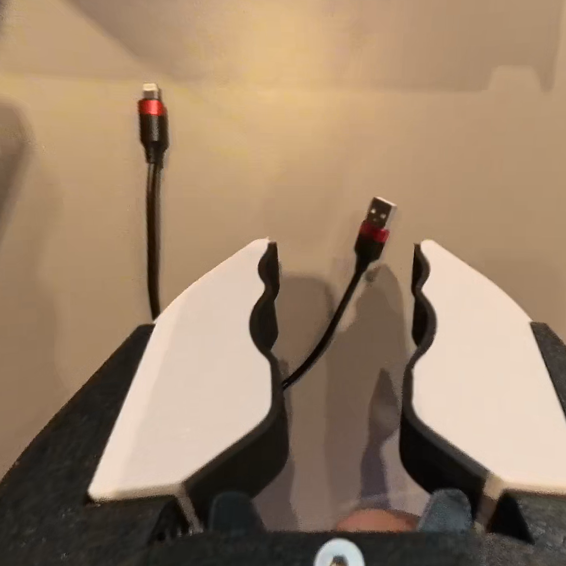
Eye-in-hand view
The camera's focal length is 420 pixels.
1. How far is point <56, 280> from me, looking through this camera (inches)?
Somewhere near 8.3 inches.
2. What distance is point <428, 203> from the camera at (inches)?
Somewhere near 7.9 inches.
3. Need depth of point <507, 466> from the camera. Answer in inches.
Looks like 2.4 inches.
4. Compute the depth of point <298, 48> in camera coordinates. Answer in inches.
Approximately 7.3 inches.
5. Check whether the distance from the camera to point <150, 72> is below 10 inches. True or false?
true
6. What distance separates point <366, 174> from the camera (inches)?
That's 7.8 inches.
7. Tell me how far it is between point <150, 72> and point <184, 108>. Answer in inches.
approx 0.8 inches
